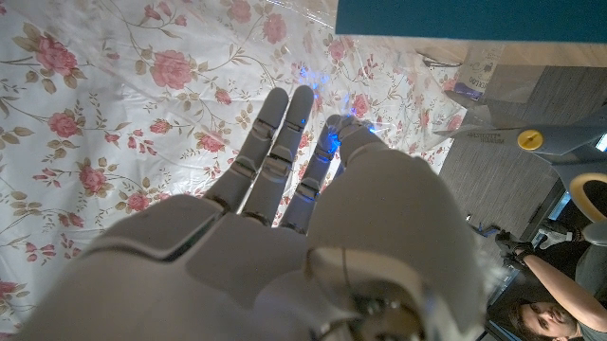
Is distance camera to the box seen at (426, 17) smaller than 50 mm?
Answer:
No
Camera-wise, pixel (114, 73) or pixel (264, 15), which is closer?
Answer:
The nearer to the camera, of pixel (114, 73) and pixel (264, 15), is pixel (114, 73).
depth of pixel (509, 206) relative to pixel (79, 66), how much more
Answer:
The front-to-back separation from pixel (79, 66) back to pixel (509, 206) is 1049 mm.
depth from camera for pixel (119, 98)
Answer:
Pixel (119, 98) has a depth from the camera of 479 mm.
